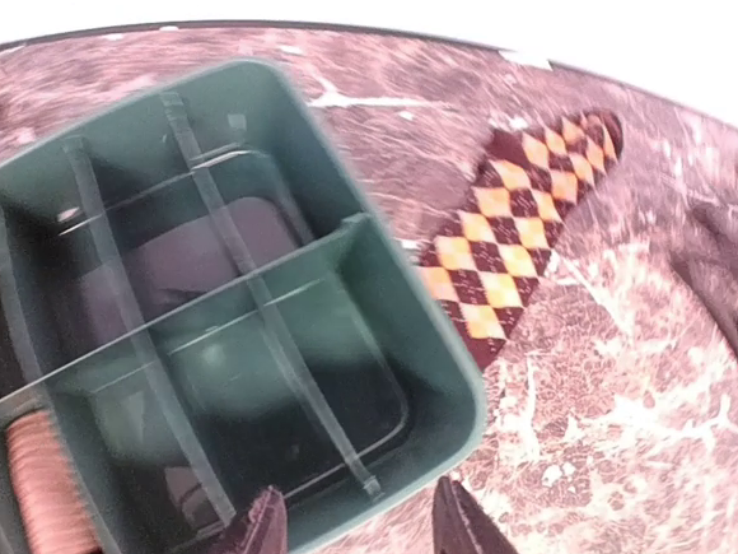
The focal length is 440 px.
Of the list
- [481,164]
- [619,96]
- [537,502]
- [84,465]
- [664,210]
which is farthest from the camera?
[619,96]

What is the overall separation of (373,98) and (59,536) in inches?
14.10

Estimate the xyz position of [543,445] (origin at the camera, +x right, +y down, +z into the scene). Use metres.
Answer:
(0.120, 0.114, 0.267)

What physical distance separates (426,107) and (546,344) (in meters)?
0.206

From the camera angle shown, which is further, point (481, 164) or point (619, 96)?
point (619, 96)

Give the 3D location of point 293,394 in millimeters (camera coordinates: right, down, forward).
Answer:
(-44, 68, 245)

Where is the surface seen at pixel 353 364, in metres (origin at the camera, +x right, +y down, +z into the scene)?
(-0.009, 0.052, 0.258)

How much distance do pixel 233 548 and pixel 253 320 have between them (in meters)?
0.200

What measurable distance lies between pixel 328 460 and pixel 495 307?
146mm

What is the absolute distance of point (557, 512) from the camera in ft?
0.830

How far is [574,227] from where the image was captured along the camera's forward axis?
0.329 meters

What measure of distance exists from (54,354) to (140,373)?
55mm

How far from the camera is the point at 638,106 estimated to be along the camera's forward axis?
16.21 inches

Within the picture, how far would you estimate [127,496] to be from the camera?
0.199 meters

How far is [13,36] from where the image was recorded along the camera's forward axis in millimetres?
281

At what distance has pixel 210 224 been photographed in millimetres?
270

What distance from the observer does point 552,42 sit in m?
0.391

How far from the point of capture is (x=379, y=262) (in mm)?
212

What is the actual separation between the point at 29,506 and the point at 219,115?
0.806 ft

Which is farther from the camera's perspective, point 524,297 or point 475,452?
point 524,297

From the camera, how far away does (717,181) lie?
409mm

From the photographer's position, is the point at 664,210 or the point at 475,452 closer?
the point at 475,452

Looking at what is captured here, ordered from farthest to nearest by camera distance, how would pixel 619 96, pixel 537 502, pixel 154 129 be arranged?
pixel 619 96
pixel 537 502
pixel 154 129
